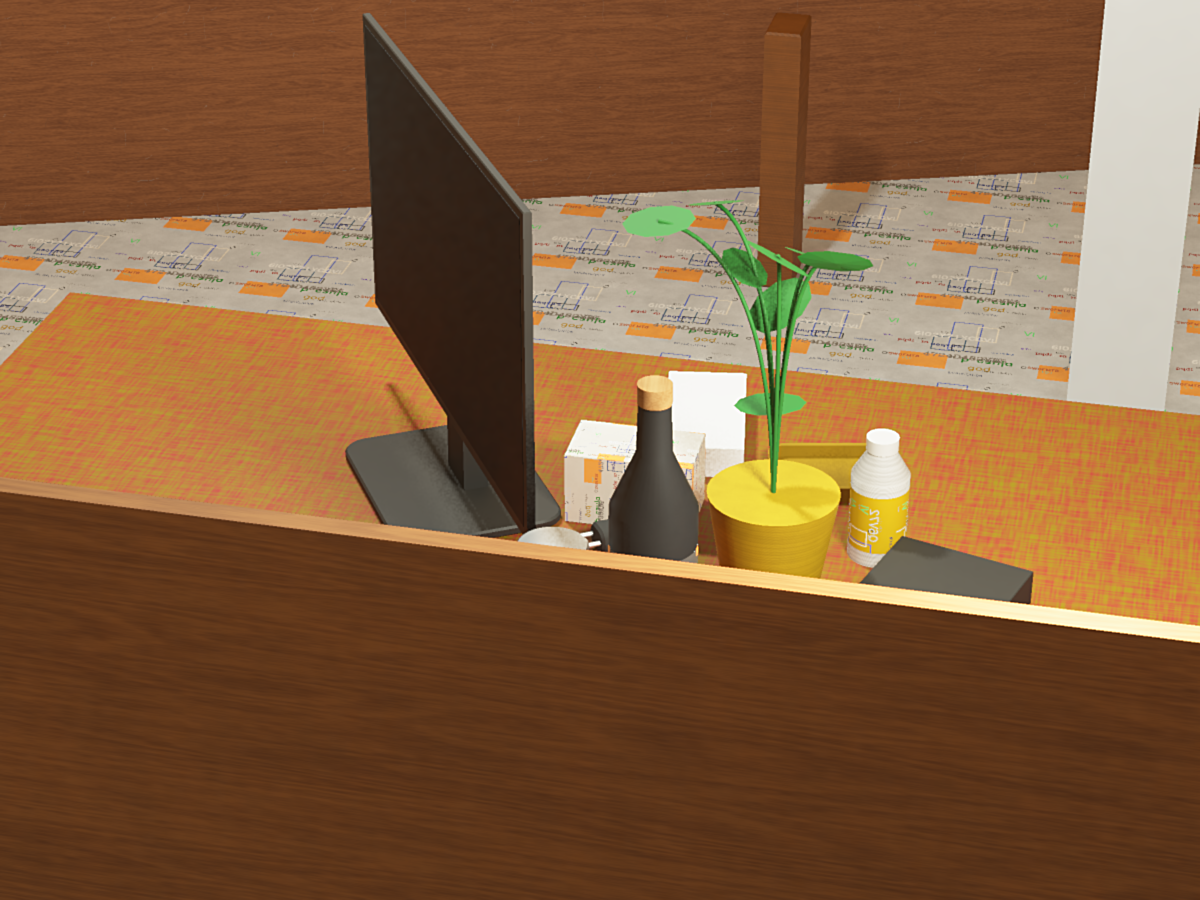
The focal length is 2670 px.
Along the viewing direction, how far away is the bottle at <877, 499> (centimetres)? Roughly is fine.
248 cm
Farther one, the monitor at <449, 315> or the surface at <153, 777>?
The monitor at <449, 315>
What's the distance to the box at <711, 414> from the camera position (centimetres)? Roughly is fine.
271 cm
please estimate depth for the surface at <797, 562>
[centimetres] Roughly is fine.
240 cm
Guess how far the surface at <824, 503> is from the lens. [centimetres] Roughly is fine.
240 cm
